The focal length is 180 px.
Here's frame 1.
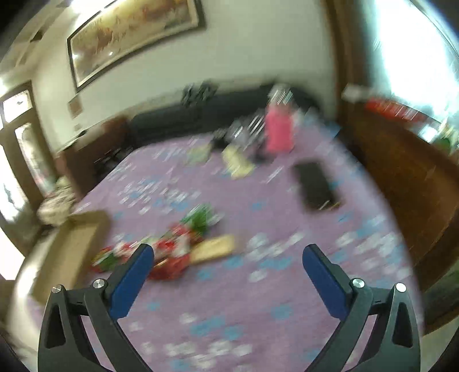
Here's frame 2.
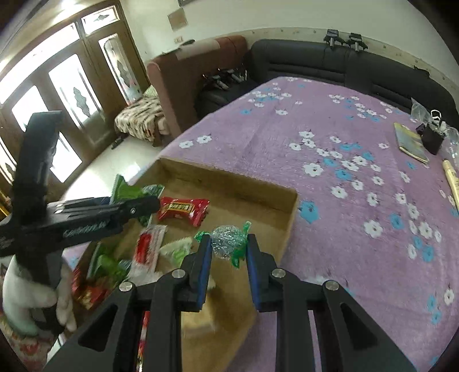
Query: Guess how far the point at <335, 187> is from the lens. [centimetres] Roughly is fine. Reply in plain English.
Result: 20 cm.
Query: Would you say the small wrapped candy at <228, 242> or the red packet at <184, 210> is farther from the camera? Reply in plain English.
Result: The red packet is further.
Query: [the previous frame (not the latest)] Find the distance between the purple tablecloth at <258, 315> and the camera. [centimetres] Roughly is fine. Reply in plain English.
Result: Estimated at 18 cm.
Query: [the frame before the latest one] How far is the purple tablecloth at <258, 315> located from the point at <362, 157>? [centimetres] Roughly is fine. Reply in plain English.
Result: That's roughly 122 cm.
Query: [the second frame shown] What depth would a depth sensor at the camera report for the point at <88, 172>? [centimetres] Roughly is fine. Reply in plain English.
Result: That's 199 cm.
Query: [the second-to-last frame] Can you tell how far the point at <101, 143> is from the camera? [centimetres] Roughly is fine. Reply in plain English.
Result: The point at <101, 143> sits about 130 cm away.
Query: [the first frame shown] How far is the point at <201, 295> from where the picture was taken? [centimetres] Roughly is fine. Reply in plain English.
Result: Approximately 21 cm.
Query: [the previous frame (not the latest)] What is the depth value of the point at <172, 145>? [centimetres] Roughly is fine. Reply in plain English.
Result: Somewhere near 71 cm.
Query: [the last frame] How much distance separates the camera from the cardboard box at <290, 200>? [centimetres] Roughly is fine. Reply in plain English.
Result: Close to 17 cm.
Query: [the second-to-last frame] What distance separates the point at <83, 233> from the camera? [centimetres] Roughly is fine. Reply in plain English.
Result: Its depth is about 36 cm.
